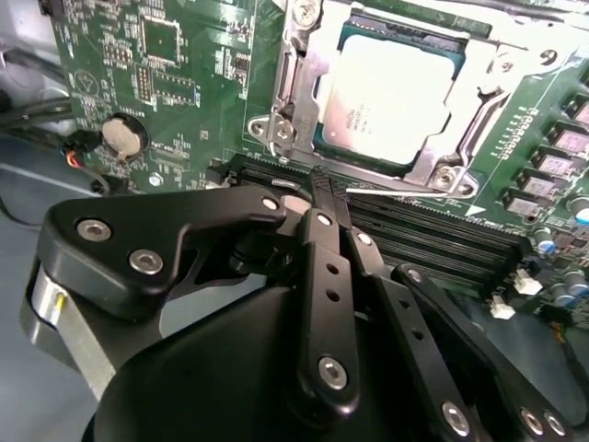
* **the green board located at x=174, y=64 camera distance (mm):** 153
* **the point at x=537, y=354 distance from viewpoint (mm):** 177
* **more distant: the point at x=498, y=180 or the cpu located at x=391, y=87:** point at x=498, y=180
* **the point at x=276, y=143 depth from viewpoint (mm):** 160
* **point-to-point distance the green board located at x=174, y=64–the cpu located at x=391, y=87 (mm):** 90
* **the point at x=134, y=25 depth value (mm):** 146
